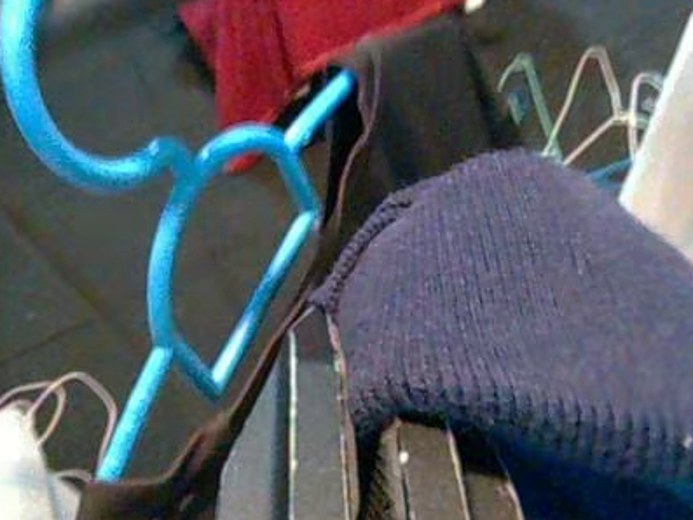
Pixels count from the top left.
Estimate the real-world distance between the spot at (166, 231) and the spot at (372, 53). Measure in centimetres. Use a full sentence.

The distance of the spot at (166, 231) from the spot at (372, 53) is about 11.0 cm.

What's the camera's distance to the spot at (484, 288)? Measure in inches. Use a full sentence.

The depth of the spot at (484, 288) is 3.2 in.

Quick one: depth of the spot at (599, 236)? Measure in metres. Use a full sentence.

The spot at (599, 236) lies at roughly 0.086 m from the camera.

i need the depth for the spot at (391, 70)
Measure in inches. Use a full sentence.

The camera is separated from the spot at (391, 70) by 9.7 in.

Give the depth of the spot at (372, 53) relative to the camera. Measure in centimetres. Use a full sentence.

The distance from the camera to the spot at (372, 53) is 24.8 cm.

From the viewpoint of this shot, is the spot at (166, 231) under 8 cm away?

No.

